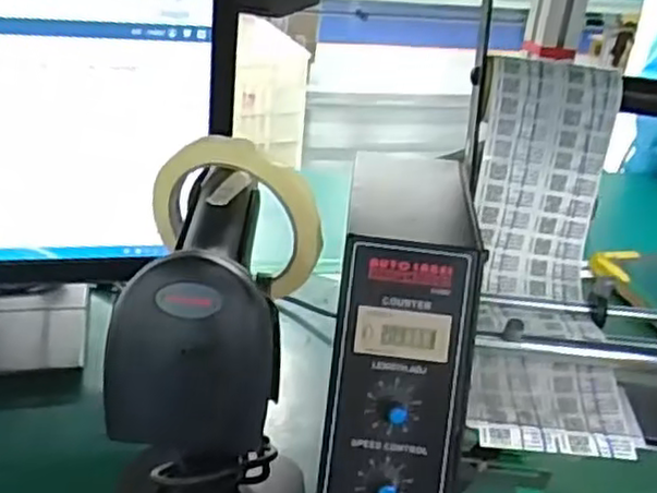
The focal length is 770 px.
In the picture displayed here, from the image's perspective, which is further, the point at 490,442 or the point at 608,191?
the point at 608,191

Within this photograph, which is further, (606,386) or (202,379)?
(606,386)

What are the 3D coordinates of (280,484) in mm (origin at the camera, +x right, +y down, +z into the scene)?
(-32, 157, 508)

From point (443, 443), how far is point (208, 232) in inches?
6.39

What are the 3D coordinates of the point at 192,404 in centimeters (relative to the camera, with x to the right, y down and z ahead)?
(-5.5, 6.4, 31.3)

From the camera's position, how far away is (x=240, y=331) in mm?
312

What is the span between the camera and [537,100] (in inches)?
18.93

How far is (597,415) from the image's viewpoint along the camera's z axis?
41.6cm

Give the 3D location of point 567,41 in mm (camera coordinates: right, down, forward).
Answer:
(231, -198, 750)

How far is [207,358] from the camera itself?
310mm

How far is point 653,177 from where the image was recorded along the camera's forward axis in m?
1.343

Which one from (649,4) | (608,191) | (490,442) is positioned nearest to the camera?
(490,442)

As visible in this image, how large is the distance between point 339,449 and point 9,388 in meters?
0.366

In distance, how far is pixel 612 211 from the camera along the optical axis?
4.789ft

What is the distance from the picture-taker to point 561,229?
1.629 ft

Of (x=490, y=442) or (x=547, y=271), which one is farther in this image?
(x=547, y=271)

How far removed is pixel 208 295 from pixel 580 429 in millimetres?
220

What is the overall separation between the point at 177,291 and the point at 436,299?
14.8 centimetres

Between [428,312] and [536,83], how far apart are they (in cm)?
18.2

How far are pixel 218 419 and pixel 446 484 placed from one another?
14.5 centimetres

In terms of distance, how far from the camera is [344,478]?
400 mm

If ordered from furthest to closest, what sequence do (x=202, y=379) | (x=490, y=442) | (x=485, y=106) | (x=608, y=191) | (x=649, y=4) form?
1. (x=649, y=4)
2. (x=608, y=191)
3. (x=485, y=106)
4. (x=490, y=442)
5. (x=202, y=379)

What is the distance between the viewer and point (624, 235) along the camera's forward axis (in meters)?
1.446
